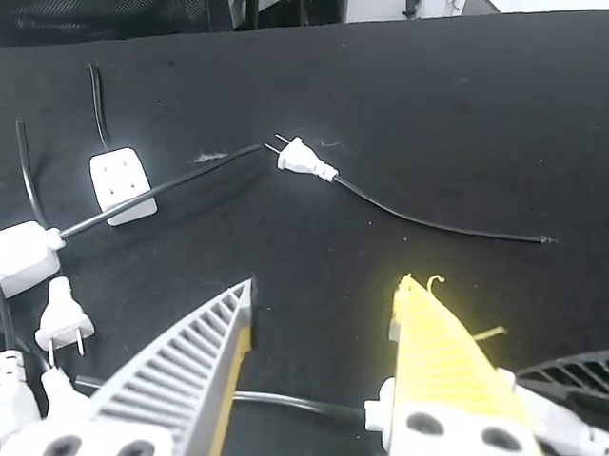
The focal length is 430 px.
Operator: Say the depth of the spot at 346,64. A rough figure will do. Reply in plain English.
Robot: The camera sees the spot at 346,64 at a depth of 387 millimetres.
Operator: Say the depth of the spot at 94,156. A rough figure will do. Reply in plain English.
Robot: The camera sees the spot at 94,156 at a depth of 309 millimetres.
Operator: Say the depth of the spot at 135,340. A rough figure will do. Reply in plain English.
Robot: The camera sees the spot at 135,340 at a depth of 219 millimetres.
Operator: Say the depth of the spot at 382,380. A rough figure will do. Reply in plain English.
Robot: The camera sees the spot at 382,380 at a depth of 207 millimetres.
